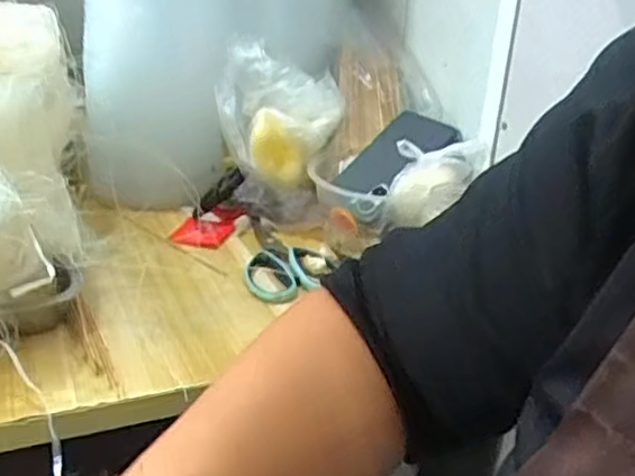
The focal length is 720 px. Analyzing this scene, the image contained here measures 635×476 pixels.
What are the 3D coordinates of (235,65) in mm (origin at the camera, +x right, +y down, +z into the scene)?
(-89, -188, 783)

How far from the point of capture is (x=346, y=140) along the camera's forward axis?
834 millimetres

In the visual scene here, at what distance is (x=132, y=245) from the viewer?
72.2 cm

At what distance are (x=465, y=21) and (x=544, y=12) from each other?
13.8cm

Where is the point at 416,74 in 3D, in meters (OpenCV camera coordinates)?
(0.117, -0.194, 0.861)

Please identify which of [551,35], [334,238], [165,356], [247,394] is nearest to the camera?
[247,394]

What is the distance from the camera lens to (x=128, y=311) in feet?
2.22

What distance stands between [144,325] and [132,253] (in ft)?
0.29

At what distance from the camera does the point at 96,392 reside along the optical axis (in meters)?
0.57

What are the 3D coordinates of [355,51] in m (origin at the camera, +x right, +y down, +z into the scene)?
(0.047, -0.229, 0.884)

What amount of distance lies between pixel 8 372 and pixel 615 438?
0.49 m

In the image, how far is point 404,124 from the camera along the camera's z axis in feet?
2.73

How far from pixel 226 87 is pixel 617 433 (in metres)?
0.65

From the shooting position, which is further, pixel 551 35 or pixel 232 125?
pixel 232 125

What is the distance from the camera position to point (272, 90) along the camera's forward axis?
0.79m

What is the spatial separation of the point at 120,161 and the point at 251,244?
0.17m

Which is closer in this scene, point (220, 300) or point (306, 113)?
point (220, 300)

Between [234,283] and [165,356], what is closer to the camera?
[165,356]

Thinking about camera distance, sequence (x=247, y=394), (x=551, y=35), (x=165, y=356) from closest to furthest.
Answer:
1. (x=247, y=394)
2. (x=165, y=356)
3. (x=551, y=35)

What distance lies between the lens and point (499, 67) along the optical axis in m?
0.72

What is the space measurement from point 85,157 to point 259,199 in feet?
0.66

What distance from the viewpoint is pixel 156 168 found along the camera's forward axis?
32.99 inches

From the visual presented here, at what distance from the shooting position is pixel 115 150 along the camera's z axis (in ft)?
2.47
